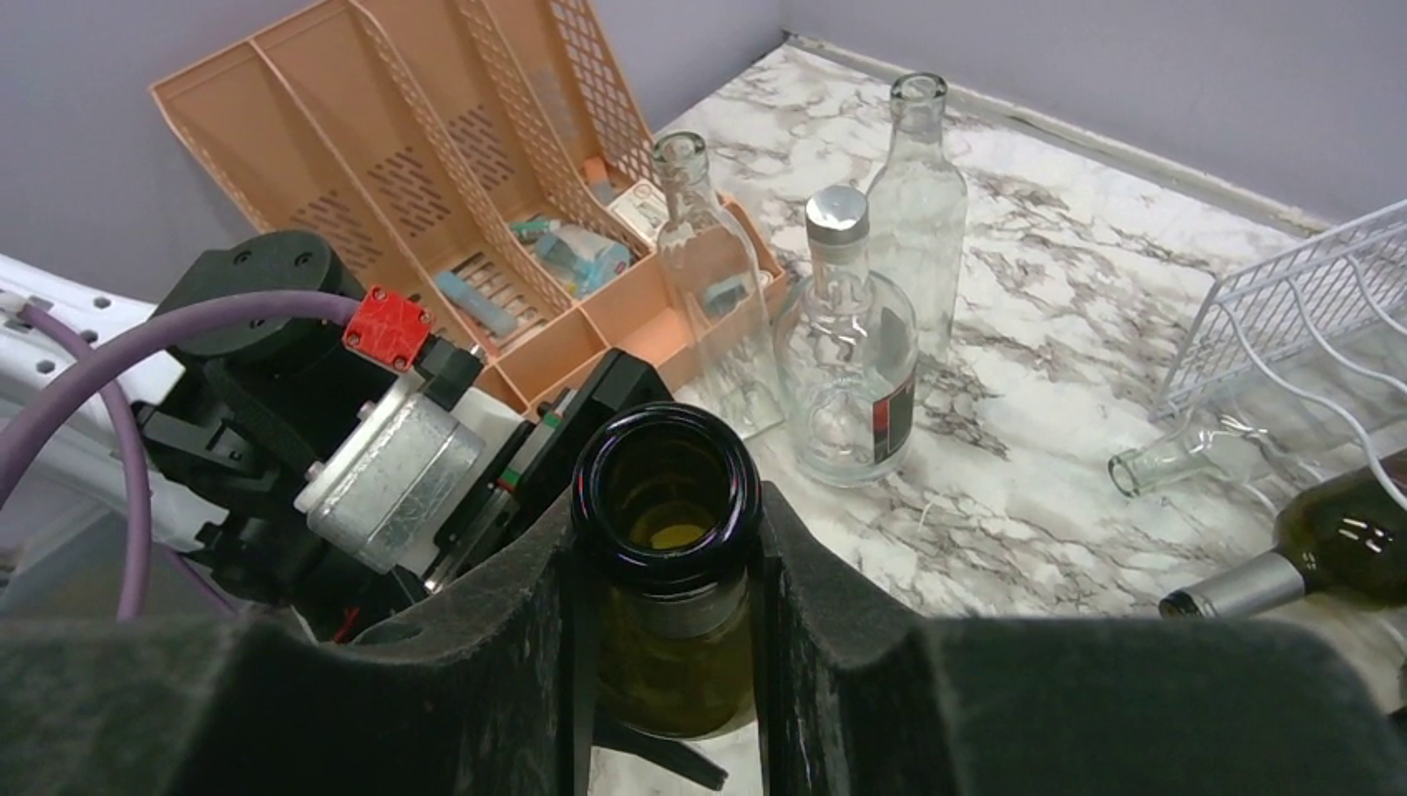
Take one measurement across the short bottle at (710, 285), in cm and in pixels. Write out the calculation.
Physical size: about 5.5 cm
Edge pixels: (673, 294), (759, 274)
Apparent size = sqrt((759 - 673)^2 + (294 - 274)^2) = 88 px
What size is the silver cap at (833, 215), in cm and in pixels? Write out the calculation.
Physical size: about 3.1 cm
Edge pixels: (807, 215), (868, 215)
Apparent size = 868 - 807 = 61 px
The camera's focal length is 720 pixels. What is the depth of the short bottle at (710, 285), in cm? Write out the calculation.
Distance = focal length * physical size / apparent size = 720 * 5.5 / 88 = 45.0 cm
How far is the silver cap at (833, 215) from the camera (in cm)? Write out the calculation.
Distance = focal length * physical size / apparent size = 720 * 3.1 / 61 = 36.6 cm
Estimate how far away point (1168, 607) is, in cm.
40.5
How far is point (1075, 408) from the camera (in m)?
0.539
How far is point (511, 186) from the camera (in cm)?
76.0
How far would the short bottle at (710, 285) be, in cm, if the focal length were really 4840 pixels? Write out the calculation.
Distance = focal length * physical size / apparent size = 4840 * 5.5 / 88 = 302.5 cm
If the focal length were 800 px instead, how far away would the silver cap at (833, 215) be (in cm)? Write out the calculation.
Distance = focal length * physical size / apparent size = 800 * 3.1 / 61 = 40.7 cm
